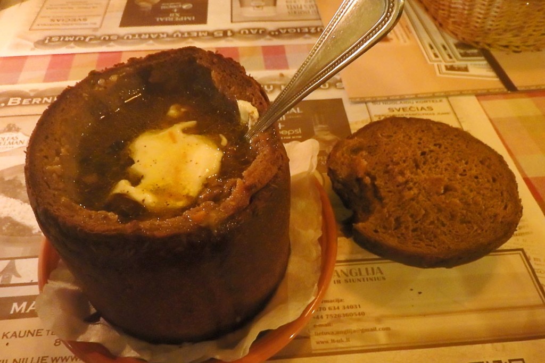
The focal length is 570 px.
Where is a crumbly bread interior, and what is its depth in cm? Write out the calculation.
Pixel: (426, 193)
Edge pixels: (329, 158), (517, 224)
Apparent size = √((517 - 329)² + (224 - 158)²) = 199 px
Real size ≈ 11.3 cm
Distance = focal length × real size / apparent size = 570 × 11.3 / 199 = 32.4 cm
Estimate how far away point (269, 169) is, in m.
0.24
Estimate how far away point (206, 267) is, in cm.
23.0
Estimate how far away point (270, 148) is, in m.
0.25
